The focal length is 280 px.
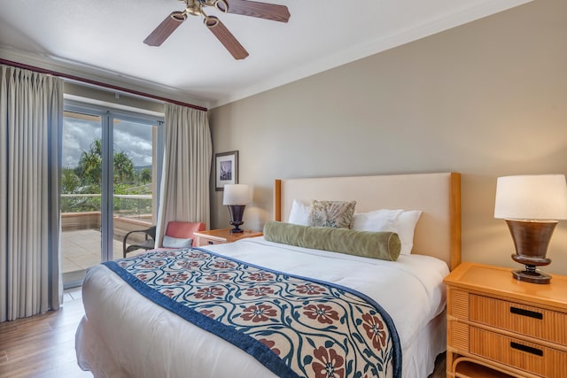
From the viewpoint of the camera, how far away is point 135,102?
3.72 metres

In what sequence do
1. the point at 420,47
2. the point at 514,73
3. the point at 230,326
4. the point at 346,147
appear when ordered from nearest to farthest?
the point at 230,326
the point at 514,73
the point at 420,47
the point at 346,147

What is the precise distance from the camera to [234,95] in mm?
4023

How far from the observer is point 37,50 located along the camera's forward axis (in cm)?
276

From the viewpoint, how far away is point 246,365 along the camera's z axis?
2.77 feet

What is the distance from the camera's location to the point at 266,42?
8.70 ft

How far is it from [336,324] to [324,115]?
2.36m

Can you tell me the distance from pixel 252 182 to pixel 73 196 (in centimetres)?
216

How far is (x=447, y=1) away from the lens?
2.06 meters

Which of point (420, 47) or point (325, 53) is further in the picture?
point (325, 53)

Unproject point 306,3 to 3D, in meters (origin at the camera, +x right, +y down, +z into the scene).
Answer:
(0.17, -1.37, 2.10)

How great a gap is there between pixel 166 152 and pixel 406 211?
3.07 metres

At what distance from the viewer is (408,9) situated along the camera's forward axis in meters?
2.15

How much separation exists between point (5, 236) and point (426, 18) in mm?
4159

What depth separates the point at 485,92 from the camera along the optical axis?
2072mm

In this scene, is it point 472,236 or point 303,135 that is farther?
point 303,135

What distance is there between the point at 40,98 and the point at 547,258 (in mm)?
4484

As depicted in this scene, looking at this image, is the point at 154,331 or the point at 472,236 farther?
the point at 472,236

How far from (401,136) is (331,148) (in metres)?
0.72

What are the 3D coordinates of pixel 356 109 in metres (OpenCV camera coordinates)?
(0.71, -0.78, 2.76)

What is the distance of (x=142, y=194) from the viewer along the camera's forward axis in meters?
4.00

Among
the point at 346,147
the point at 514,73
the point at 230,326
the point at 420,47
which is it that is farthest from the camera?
the point at 346,147

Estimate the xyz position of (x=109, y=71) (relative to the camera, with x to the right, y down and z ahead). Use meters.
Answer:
(-1.99, -1.35, 3.25)
